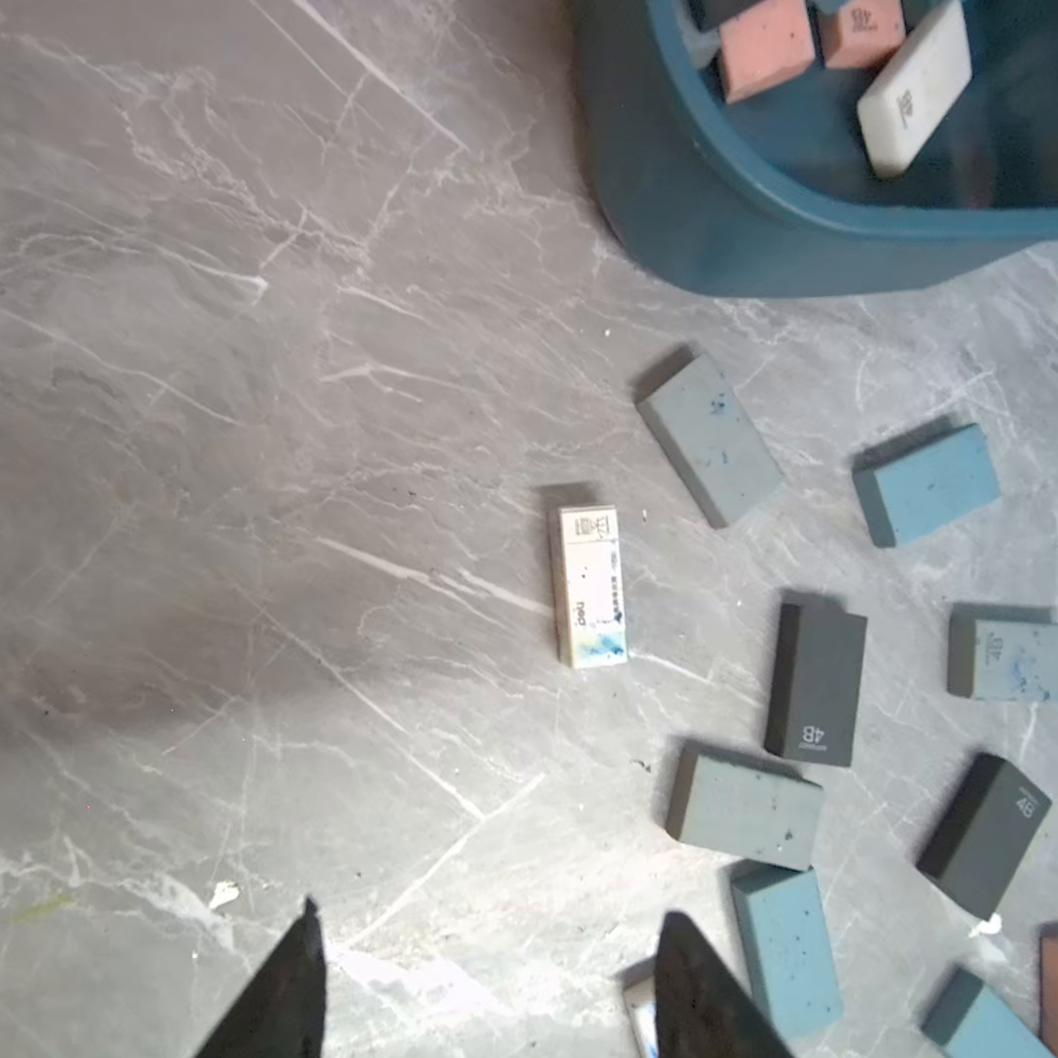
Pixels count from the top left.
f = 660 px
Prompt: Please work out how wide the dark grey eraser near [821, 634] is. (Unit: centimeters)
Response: 2.7

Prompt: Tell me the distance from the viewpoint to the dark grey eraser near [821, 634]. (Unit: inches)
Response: 8.0

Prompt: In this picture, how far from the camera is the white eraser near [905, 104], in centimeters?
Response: 20.1

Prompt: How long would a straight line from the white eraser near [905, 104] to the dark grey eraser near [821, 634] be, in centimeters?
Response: 15.4

